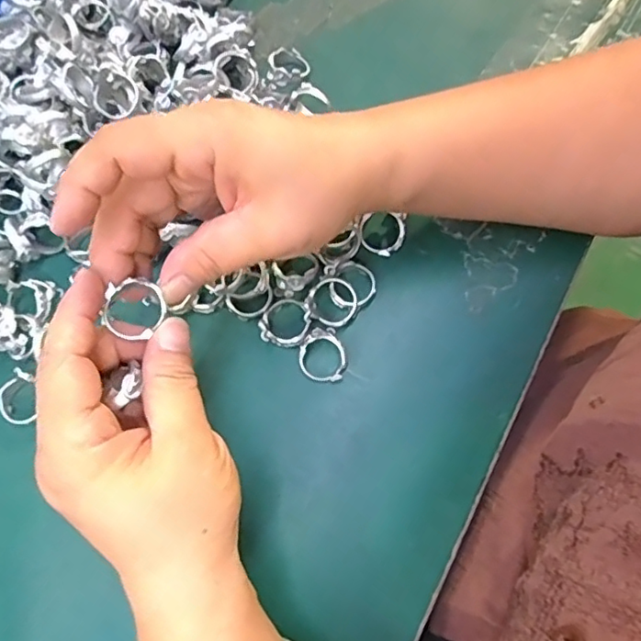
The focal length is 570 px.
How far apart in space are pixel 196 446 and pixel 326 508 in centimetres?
9.8

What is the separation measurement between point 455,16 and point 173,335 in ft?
0.883

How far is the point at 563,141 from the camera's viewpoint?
0.818 feet

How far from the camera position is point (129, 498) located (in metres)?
0.203

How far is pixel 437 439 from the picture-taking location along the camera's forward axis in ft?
0.958

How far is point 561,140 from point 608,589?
179 millimetres

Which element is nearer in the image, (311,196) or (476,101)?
(311,196)

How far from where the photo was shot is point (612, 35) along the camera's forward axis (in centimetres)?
34.4

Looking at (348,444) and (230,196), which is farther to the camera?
(348,444)

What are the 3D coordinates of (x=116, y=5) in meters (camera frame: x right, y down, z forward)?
(-0.122, -0.188, 0.341)

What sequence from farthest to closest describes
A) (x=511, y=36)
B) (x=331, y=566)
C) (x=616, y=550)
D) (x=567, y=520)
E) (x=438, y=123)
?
(x=511, y=36) > (x=331, y=566) > (x=438, y=123) > (x=567, y=520) > (x=616, y=550)

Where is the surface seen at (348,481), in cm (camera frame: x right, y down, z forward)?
(1.4, 8.2, 29.3)

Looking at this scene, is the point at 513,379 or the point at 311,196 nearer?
the point at 311,196

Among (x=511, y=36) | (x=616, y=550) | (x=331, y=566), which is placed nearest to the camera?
(x=616, y=550)

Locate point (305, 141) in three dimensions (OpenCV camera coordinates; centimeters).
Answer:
(-0.6, -6.9, 22.1)

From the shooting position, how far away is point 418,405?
0.297 m

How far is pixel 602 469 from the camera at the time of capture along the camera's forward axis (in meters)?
0.218

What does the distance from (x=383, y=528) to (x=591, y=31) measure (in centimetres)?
31.3

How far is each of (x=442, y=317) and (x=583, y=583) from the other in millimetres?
146

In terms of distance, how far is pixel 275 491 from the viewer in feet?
0.956

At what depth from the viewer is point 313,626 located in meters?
0.271

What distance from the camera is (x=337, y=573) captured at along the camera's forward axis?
0.278 metres

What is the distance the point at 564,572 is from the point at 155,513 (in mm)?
150
